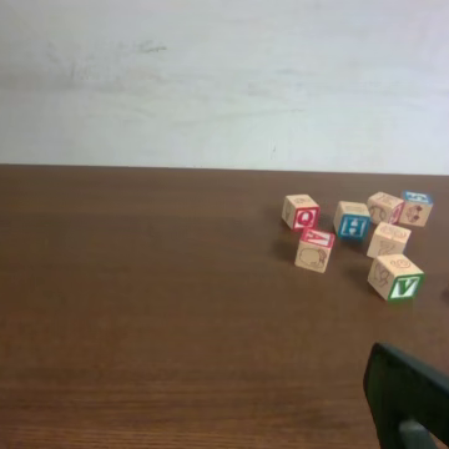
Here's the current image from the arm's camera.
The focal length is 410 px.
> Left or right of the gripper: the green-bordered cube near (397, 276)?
My answer: right.
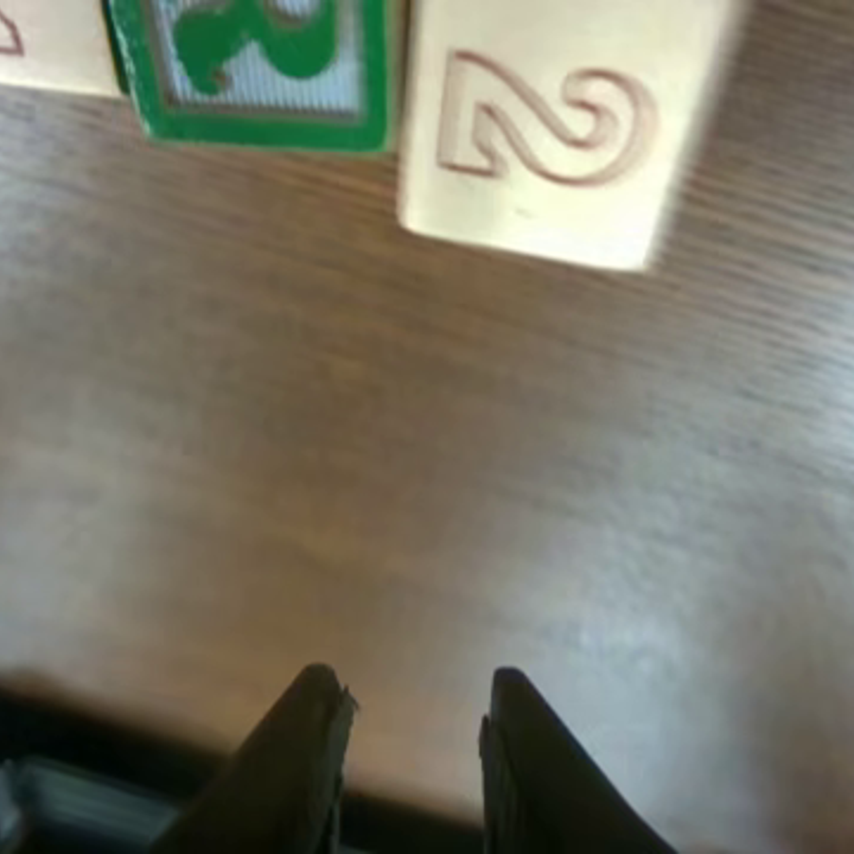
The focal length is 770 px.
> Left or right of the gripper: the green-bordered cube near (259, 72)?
My answer: left.
